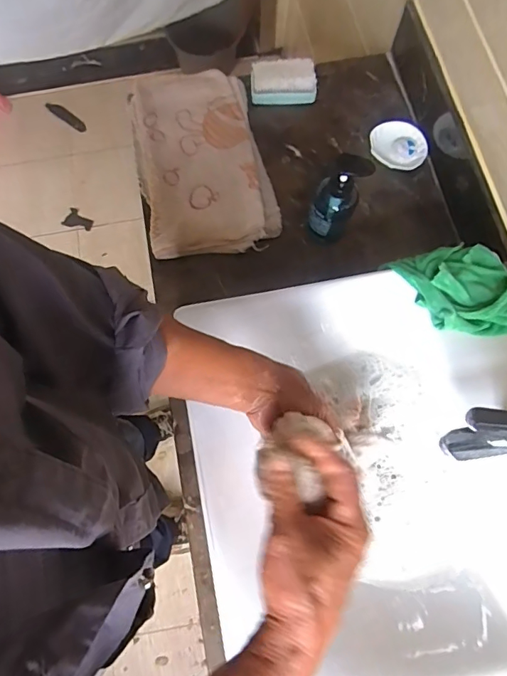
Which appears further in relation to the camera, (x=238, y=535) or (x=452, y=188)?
(x=452, y=188)

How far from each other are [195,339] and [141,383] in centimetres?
8.0

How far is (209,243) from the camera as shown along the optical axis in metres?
0.782

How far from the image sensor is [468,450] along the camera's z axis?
1.724 ft

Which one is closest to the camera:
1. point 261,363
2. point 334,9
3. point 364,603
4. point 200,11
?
point 261,363

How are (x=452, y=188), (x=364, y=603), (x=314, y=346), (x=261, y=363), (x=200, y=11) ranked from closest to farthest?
(x=261, y=363) < (x=364, y=603) < (x=314, y=346) < (x=452, y=188) < (x=200, y=11)

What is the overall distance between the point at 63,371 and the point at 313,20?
1.971 meters

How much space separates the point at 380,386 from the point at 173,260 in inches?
15.69

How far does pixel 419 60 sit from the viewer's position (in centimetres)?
89.6

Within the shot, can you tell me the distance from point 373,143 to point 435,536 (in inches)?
26.38

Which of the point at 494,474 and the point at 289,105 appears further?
the point at 289,105

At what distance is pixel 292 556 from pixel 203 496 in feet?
0.777

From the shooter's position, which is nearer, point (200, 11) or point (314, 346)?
point (314, 346)

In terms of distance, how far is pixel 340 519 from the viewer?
1.168ft

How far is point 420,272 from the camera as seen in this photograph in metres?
0.618

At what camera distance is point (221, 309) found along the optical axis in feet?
2.046

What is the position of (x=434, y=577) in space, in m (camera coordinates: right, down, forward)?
(0.215, 0.284, 0.578)

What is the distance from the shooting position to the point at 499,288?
60.8 centimetres

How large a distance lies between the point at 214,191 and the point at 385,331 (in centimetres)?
38.1

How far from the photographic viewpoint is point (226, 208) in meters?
0.787

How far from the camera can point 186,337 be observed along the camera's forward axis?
1.474ft

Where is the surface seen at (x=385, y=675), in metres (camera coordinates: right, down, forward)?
(0.138, 0.354, 0.511)

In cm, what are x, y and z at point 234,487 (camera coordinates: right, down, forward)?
(-2.4, 17.6, 55.9)
